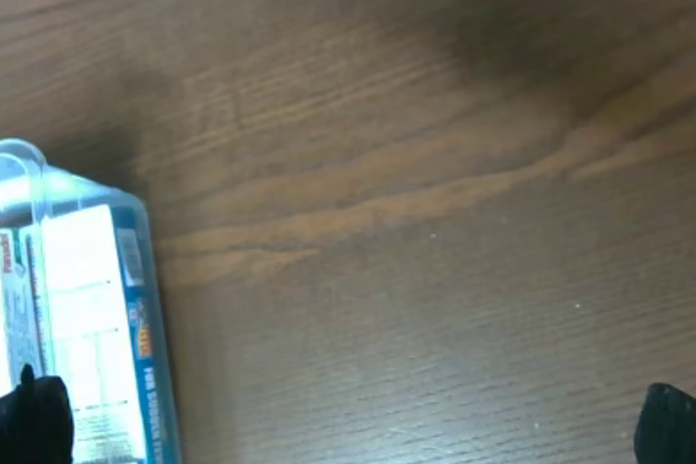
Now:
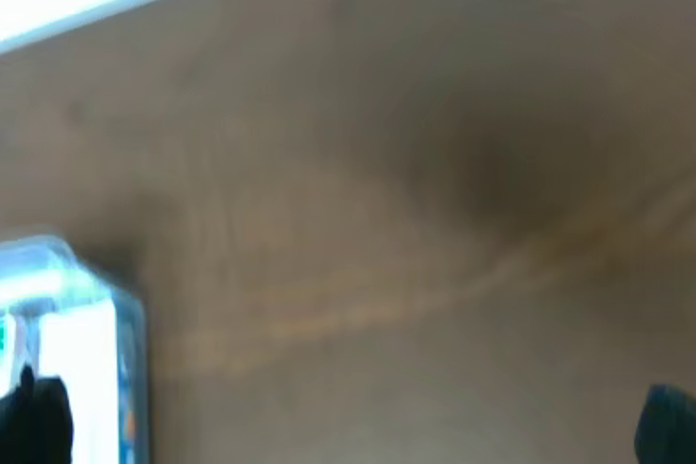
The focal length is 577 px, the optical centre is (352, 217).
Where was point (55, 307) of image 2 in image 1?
[43, 213]
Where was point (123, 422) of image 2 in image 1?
[136, 339]
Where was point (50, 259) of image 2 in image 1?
[25, 165]
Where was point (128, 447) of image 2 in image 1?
[145, 363]
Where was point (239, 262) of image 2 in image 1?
[250, 150]
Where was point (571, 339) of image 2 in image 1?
[649, 232]
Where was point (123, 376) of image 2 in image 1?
[129, 288]
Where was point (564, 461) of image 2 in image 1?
[634, 370]
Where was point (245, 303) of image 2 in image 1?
[260, 198]
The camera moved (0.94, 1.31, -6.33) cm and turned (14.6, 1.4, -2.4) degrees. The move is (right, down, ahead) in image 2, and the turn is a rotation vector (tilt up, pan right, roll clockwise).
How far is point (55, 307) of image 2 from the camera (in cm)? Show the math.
In image 1: (43, 213)
Lens distortion: small
Corrected for the turn = (43, 213) rotated by (-14.6, -1.4, 2.4) degrees = (13, 350)
Disparity in y = 350 - 307 = 43 px
Pixels from centre = 350 - 217 = 133 px
Depth = (focal length * move down - pixels from centre * move ahead) / disparity = (577 * 1.31 - 133 * (-6.33)) / 43 = (755.87 - (-841.89)) / 43 = 1597.76 / 43 = 37.2 cm
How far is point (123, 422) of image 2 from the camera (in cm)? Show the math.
In image 1: (136, 339)
Lens distortion: small
Corrected for the turn = (136, 339) rotated by (-14.6, -1.4, 2.4) degrees = (90, 496)
Disparity in y = 496 - 422 = 74 px
Pixels from centre = 496 - 217 = 279 px
Depth = (focal length * move down - pixels from centre * move ahead) / disparity = (577 * 1.31 - 279 * (-6.33)) / 74 = (755.87 - (-1766.07)) / 74 = 2521.94 / 74 = 34.1 cm
